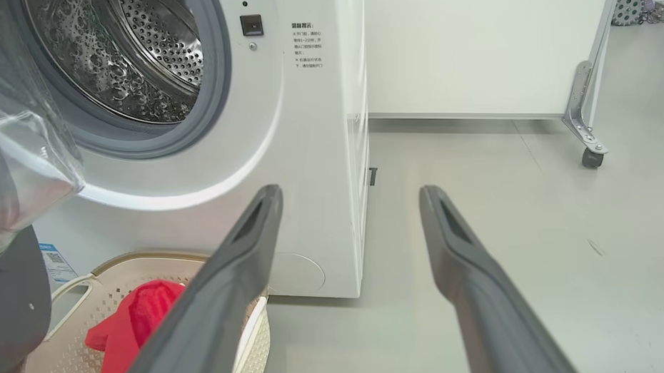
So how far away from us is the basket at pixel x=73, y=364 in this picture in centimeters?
Approx. 47.3 cm
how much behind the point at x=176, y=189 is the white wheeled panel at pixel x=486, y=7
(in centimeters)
Approx. 35.4 cm
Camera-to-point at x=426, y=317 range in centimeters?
Approx. 58.8 cm
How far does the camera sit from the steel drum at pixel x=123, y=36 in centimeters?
Approx. 76.0 cm
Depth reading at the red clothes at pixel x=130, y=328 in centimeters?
Approx. 43.8 cm
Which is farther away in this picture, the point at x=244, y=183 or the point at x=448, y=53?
The point at x=448, y=53
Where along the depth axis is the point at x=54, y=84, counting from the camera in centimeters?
Approx. 50.1 cm
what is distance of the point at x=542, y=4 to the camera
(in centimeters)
Approx. 84.1 cm
